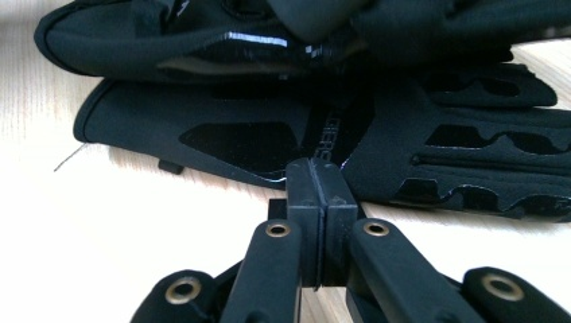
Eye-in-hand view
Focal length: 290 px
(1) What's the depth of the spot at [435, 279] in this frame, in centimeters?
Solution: approximately 5.2 centimeters
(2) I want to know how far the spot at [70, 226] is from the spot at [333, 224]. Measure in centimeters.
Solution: approximately 13.5 centimeters
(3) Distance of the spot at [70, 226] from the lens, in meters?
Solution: approximately 0.141 meters
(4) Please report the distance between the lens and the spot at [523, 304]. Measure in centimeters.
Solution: approximately 4.9 centimeters
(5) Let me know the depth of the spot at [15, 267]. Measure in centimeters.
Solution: approximately 13.3 centimeters
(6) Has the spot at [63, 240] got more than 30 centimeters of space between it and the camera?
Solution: no
